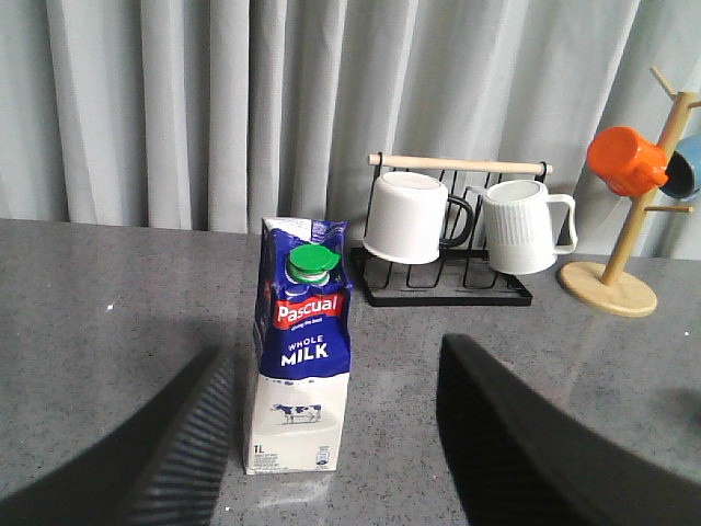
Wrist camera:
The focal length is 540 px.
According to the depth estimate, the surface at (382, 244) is 63.4 cm from the camera.
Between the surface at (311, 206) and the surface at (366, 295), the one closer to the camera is the surface at (366, 295).
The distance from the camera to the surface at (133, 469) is 7.2 cm.
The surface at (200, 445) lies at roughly 9.3 cm from the camera.
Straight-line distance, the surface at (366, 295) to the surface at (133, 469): 62.8 cm.
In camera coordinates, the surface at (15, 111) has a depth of 70.8 cm.
